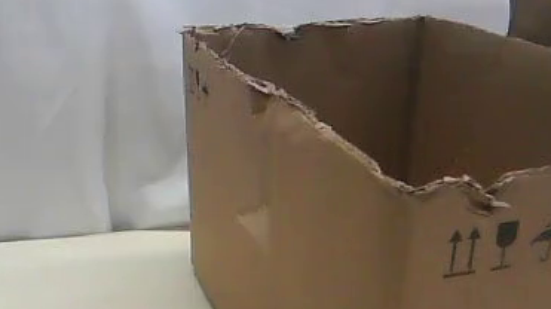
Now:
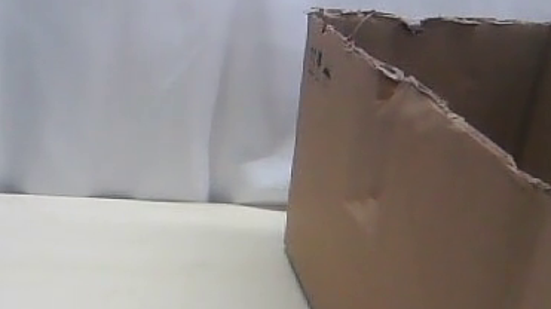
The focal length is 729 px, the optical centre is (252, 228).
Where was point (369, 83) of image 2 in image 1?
[243, 99]
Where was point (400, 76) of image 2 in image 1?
[271, 89]
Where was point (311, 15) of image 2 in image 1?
[184, 34]
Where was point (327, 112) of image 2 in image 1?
[211, 130]
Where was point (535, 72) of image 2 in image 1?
[410, 65]
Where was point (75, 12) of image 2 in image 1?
out of view
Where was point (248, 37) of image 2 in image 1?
[127, 62]
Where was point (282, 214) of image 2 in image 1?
[186, 235]
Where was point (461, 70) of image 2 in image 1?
[339, 72]
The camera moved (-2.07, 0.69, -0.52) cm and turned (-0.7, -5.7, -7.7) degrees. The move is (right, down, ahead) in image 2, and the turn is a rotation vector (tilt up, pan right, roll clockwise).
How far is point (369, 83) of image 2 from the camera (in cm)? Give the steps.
Match in image 1: (243, 99)
Lens distortion: small
Corrected for the turn = (243, 99) rotated by (0.7, 5.7, 7.7) degrees = (334, 94)
Disparity in x = 334 − 369 = -35 px
Pixels from centre = 334 − 252 = 82 px
Depth = (focal length × move right − pixels from centre × move ahead) / disparity = (729 × (-2.07) − 82 × (-0.52)) / (-35) = (-1509.03 − (-42.64)) / (-35) = -1466.39 / (-35) = 41.9 cm
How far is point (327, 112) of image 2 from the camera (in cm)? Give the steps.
Match in image 1: (211, 130)
Lens distortion: small
Corrected for the turn = (211, 130) rotated by (0.7, 5.7, 7.7) degrees = (297, 121)
Disparity in x = 297 − 327 = -30 px
Pixels from centre = 297 − 252 = 45 px
Depth = (focal length × move right − pixels from centre × move ahead) / disparity = (729 × (-2.07) − 45 × (-0.52)) / (-30) = (-1509.03 − (-23.4)) / (-30) = -1485.63 / (-30) = 49.5 cm
